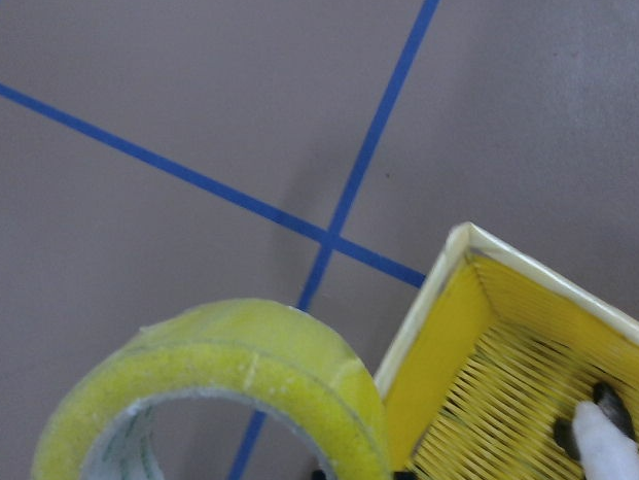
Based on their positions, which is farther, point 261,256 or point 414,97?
point 261,256

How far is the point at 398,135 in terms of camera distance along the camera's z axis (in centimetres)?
33.2

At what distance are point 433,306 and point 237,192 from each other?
0.181 meters

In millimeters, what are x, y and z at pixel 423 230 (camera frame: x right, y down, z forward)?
(71, -7, 323)

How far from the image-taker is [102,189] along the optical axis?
402 millimetres

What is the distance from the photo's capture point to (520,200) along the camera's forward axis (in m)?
0.307

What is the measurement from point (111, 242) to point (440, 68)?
29.2 centimetres

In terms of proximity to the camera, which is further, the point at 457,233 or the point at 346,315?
the point at 346,315

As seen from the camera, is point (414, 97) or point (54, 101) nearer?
point (414, 97)

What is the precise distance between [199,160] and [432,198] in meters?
0.184

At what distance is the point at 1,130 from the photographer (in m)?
0.440

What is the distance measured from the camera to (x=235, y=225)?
1.196 feet

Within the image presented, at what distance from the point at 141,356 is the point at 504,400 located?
0.252 m

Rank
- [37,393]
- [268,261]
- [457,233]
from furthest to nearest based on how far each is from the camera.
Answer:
[37,393] → [268,261] → [457,233]

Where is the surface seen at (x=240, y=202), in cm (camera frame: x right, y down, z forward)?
(-6.1, -2.9, 36.5)

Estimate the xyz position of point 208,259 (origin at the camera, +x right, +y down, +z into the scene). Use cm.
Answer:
(-8.6, 1.5, 36.9)

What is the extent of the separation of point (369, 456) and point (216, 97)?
12.77 inches

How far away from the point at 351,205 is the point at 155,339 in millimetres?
232

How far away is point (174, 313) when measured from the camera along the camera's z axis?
375 millimetres

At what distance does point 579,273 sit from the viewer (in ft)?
0.965

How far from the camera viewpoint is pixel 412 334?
258mm

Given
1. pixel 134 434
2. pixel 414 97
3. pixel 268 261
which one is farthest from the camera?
pixel 268 261

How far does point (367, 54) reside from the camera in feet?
1.124
